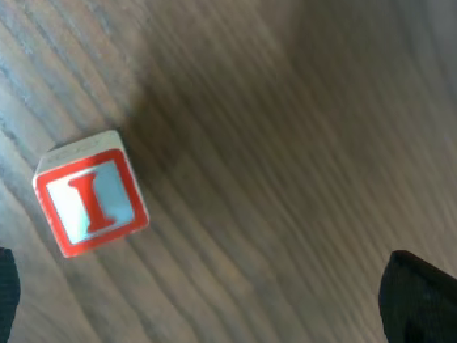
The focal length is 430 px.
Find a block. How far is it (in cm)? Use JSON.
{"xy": [89, 195], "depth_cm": 13.5}
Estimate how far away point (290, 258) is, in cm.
19.5
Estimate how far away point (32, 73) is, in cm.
15.4
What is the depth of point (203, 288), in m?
0.186
